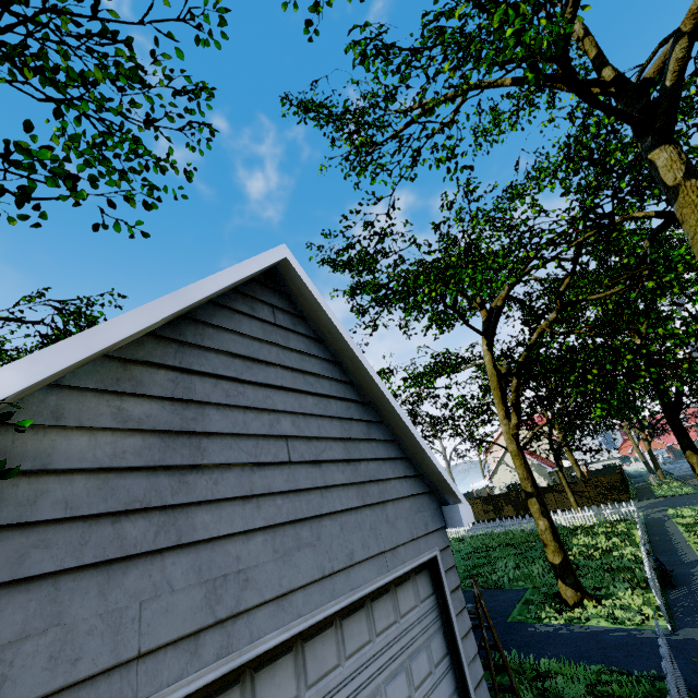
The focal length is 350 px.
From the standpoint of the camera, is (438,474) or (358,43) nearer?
(438,474)

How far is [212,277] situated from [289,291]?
1351mm

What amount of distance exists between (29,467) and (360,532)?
2.90m

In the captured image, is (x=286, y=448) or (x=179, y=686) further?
(x=286, y=448)

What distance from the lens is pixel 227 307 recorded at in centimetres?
344

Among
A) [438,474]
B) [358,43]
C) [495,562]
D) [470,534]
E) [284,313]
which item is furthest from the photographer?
[470,534]

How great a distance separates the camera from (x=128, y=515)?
2143 millimetres

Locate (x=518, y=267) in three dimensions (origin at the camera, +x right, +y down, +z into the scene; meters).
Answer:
(3.93, -1.88, 8.09)

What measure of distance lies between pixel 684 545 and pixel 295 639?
18548 mm

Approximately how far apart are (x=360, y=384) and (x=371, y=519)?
165 cm

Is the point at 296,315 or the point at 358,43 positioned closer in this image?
the point at 296,315

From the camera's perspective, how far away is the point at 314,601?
292cm

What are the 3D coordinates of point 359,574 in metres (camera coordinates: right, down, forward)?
(0.10, 2.23, 3.45)

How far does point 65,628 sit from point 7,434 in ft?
3.38

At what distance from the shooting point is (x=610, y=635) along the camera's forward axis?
808 centimetres

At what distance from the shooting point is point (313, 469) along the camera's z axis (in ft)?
11.6

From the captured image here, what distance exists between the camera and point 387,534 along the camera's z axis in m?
4.04

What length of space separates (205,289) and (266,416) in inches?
50.0

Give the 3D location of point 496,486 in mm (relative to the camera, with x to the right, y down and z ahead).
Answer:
(16369, 15281, 38656)

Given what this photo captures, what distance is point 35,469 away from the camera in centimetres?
188

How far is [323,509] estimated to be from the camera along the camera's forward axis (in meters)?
3.41

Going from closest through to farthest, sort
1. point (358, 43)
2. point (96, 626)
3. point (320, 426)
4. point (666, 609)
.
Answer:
point (96, 626)
point (320, 426)
point (358, 43)
point (666, 609)

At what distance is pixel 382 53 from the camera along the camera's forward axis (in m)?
6.21
